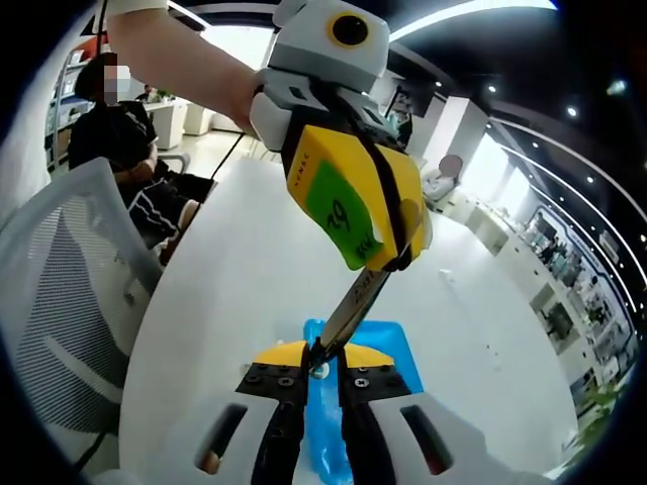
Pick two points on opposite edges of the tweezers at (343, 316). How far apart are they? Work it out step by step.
Physical size ≈ 1.2 cm
Endpoints: (333, 310), (358, 326)
Size in the image = √((358 − 333)² + (326 − 310)²) = 30 px
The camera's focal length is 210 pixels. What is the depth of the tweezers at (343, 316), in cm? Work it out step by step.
Depth = focal length × physical size / size in the image = 210 × 1.2 / 30 = 8.4 cm
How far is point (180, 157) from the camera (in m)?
0.845
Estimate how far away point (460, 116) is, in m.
2.812
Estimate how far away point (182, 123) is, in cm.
237.6
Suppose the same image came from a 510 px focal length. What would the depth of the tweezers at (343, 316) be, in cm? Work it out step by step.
Depth = focal length × physical size / size in the image = 510 × 1.2 / 30 = 20.4 cm
